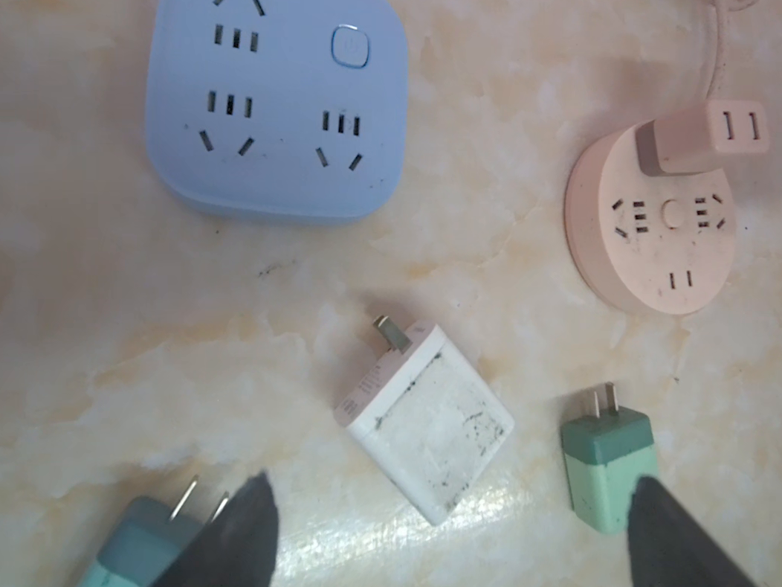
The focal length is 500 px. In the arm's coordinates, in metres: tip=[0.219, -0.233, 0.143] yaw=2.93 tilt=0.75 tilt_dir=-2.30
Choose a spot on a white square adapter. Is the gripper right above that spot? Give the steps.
White square adapter: at (424, 415)
Going straight down, the gripper lands at: (320, 395)
Error right in the picture: about 0.035 m
Error up in the picture: about -0.006 m
Picture right, in the arm's axes = (cos(yaw), sin(yaw)) = (cos(2.93), sin(2.93)) = (-0.978, 0.210)
Picture up, in the arm's axes = (-sin(yaw), cos(yaw)) = (-0.210, -0.978)
Move = error right * picture right + error up * picture up = 0.035 * (-0.978, 0.210) + (-0.006) * (-0.210, -0.978) = (-0.033, 0.013) m
Target = tip + move = (0.219, -0.233) + (-0.033, 0.013) = (0.186, -0.220) m
Distance to move = sqrt((-0.033)^2 + 0.013^2) = 0.035 m
Lined up (within 0.02 m)? 0.035 >= 0.02, so no
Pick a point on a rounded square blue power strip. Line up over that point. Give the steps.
Rounded square blue power strip: at (276, 89)
Going straight down, the gripper lands at: (320, 395)
Error right in the picture: about -0.028 m
Error up in the picture: about 0.114 m
Picture right, in the arm's axes = (cos(yaw), sin(yaw)) = (cos(2.93), sin(2.93)) = (-0.978, 0.210)
Picture up, in the arm's axes = (-sin(yaw), cos(yaw)) = (-0.210, -0.978)
Move = error right * picture right + error up * picture up = -0.028 * (-0.978, 0.210) + 0.114 * (-0.210, -0.978) = (0.003, -0.117) m
Target = tip + move = (0.219, -0.233) + (0.003, -0.117) = (0.222, -0.350) m
Distance to move = sqrt(0.003^2 + (-0.117)^2) = 0.117 m
Lined up before the move (within 0.02 m)? 0.117 >= 0.02, so no
